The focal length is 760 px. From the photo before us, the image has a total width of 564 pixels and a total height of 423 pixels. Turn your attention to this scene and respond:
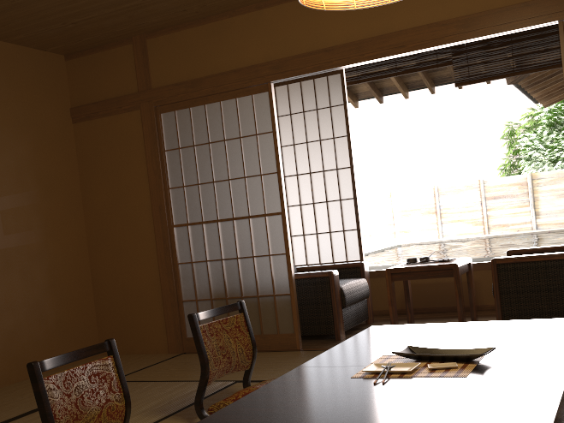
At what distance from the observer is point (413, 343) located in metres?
3.24

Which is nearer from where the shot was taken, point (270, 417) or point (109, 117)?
point (270, 417)

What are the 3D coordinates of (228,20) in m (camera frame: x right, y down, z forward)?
(-0.39, -1.38, 5.61)

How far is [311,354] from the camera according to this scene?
523 centimetres

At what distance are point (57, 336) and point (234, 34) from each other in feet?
8.69

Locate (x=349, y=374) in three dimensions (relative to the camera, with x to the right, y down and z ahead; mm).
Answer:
(244, 589, 2738)

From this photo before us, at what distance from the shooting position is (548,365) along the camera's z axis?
258 centimetres

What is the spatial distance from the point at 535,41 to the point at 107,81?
3486 mm

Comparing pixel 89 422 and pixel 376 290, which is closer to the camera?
pixel 89 422

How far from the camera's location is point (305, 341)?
5.85 m

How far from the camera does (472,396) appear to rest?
2.25 metres

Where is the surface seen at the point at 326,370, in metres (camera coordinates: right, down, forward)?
(0.17, 0.60, 2.86)

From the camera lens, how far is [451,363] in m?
2.71

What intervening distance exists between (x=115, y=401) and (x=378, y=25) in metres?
3.27

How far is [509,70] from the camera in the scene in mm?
6554

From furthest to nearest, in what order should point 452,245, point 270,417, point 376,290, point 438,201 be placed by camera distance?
point 438,201 → point 452,245 → point 376,290 → point 270,417

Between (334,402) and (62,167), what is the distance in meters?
4.26

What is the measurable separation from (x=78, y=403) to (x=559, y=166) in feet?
47.9

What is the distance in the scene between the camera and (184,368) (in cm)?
518

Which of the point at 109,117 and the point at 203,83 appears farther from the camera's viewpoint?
the point at 109,117

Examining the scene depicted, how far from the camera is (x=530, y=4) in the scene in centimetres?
477

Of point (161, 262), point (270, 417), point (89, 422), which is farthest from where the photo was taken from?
point (161, 262)

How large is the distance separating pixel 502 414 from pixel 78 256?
4620 mm
